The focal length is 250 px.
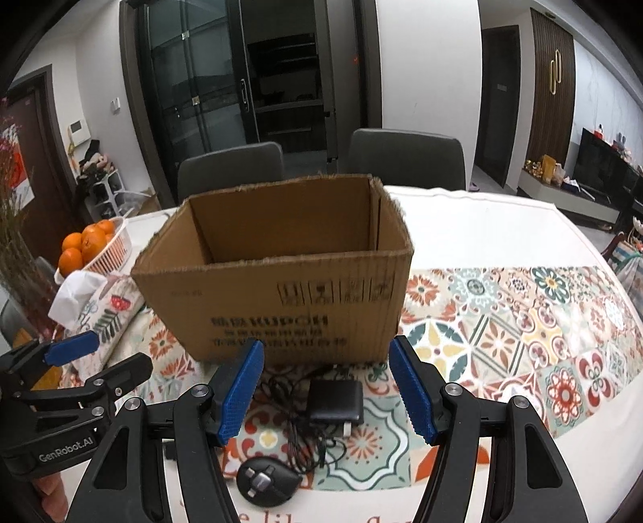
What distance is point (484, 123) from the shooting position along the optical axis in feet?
7.580

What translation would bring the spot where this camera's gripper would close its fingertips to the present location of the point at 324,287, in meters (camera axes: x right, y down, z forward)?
(-0.002, -0.029, 0.039)

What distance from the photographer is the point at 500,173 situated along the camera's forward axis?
224.4 cm

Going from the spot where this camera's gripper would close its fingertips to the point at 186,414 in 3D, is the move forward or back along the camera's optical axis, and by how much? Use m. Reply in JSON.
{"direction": "back", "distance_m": 0.069}

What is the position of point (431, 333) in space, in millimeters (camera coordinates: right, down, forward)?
(128, 68, 276)

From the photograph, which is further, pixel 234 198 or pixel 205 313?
pixel 234 198

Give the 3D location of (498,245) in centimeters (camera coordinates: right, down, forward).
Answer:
(33.1, -6.1, 38.6)

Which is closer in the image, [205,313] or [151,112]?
[205,313]

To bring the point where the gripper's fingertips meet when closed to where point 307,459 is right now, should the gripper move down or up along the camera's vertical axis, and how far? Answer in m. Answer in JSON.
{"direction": "down", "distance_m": 0.130}

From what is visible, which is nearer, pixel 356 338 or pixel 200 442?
pixel 200 442

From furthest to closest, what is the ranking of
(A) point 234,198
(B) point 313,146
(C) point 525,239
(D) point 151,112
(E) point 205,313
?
(B) point 313,146, (D) point 151,112, (C) point 525,239, (A) point 234,198, (E) point 205,313

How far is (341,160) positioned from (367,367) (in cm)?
153.1

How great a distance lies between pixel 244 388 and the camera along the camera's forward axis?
8.5 cm

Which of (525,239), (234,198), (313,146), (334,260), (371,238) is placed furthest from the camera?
(313,146)

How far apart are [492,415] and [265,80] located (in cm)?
357.9

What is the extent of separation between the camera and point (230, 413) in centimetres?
7.0

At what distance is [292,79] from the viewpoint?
2.398 meters

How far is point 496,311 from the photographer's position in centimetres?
28.5

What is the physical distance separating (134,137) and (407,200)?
1760 millimetres

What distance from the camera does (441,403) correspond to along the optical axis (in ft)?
0.226

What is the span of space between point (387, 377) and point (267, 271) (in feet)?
0.571

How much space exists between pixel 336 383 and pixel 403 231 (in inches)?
5.83

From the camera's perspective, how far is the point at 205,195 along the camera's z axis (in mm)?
266

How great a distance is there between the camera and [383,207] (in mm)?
229

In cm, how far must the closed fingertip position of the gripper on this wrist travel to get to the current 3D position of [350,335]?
8.6

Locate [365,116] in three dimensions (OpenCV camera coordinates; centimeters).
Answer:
(23.7, -95.5, 124.2)

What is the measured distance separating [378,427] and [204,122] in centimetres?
169.9
